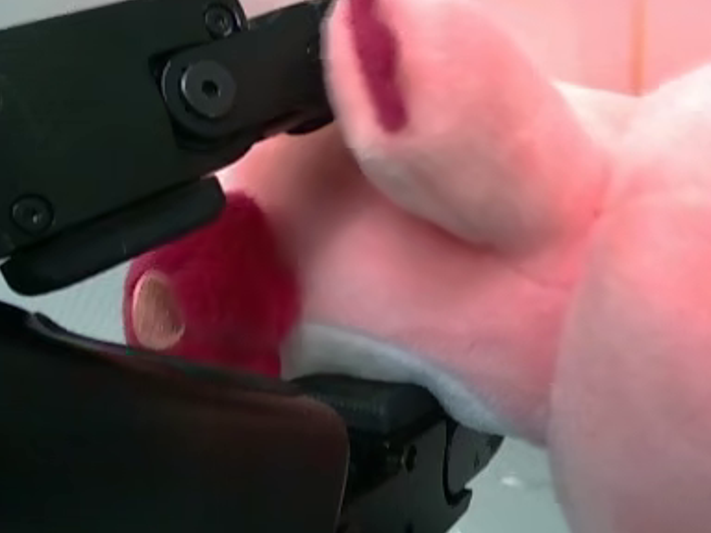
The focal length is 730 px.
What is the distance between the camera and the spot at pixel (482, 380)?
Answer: 9.7 centimeters.
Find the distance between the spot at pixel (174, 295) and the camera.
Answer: 10.5 centimeters.
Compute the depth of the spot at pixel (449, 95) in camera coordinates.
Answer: 8.3 centimeters.
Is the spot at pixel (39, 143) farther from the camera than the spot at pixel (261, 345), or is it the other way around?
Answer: The spot at pixel (261, 345).
